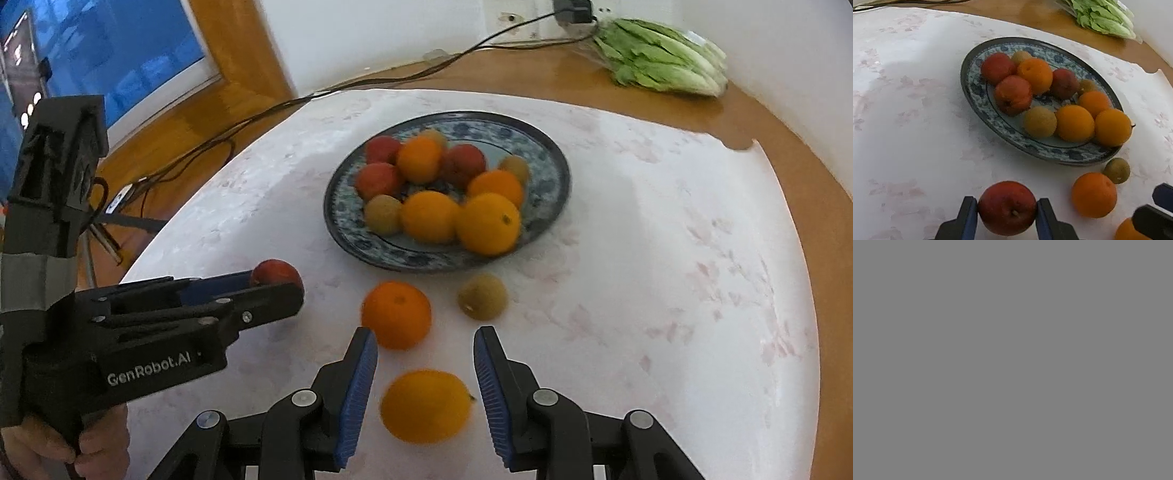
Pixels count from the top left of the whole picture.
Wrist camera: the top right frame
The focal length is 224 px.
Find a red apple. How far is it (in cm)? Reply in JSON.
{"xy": [1007, 212], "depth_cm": 10.8}
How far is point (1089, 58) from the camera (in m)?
0.317
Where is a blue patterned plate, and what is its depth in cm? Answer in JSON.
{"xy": [976, 94], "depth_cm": 18.8}
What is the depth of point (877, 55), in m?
0.201
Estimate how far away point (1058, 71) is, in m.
0.205
